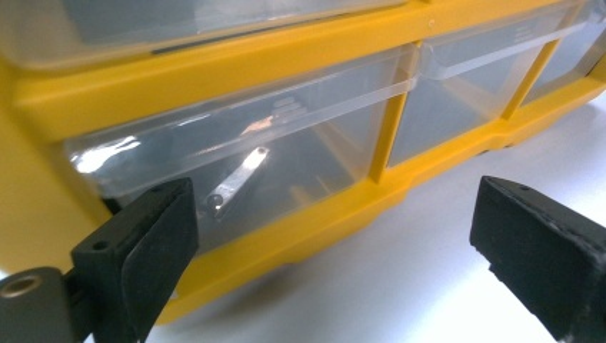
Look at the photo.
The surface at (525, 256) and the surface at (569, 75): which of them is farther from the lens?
surface at (569, 75)
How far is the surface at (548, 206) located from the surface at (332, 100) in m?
0.068
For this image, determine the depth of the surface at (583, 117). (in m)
0.264
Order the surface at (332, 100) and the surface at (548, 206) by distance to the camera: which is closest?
surface at (548, 206)
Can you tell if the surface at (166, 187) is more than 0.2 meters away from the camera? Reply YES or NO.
NO.
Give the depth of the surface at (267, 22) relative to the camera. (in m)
0.085
